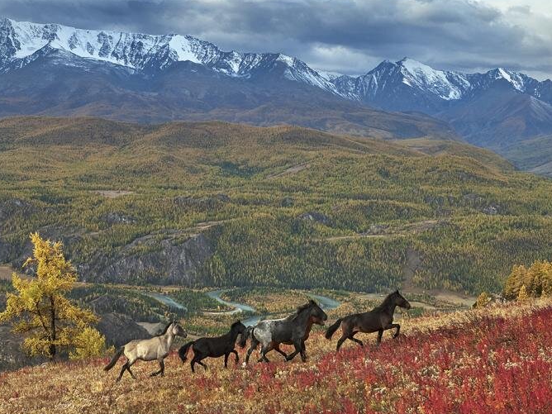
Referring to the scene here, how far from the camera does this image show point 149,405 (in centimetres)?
1921

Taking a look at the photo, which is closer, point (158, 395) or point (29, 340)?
point (158, 395)

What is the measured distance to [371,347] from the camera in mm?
22272

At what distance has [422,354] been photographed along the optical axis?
63.3 ft

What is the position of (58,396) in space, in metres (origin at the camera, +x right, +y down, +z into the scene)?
(-8.09, 7.06, 22.97)

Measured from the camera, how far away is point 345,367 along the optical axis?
19194 mm

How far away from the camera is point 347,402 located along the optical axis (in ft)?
51.9

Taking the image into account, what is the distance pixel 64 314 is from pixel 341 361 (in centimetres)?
3630

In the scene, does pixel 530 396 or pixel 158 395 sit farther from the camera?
pixel 158 395

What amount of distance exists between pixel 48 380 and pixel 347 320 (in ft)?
44.6

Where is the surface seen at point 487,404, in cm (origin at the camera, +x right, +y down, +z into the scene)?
(416, 394, 1338)

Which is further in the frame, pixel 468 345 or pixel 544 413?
pixel 468 345

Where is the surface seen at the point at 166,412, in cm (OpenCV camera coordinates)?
(-311, 583, 1785)

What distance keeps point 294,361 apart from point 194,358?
3647 mm

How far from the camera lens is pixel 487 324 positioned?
2221 cm

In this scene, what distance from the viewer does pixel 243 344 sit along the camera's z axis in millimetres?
23284

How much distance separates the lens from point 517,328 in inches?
810

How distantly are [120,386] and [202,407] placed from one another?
6.45m

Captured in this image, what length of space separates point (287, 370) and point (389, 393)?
526 cm

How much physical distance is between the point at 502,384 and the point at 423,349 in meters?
5.24

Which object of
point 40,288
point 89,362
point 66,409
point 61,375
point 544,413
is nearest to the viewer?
point 544,413

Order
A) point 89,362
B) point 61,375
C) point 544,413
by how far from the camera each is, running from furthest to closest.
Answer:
point 89,362
point 61,375
point 544,413

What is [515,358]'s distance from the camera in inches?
687
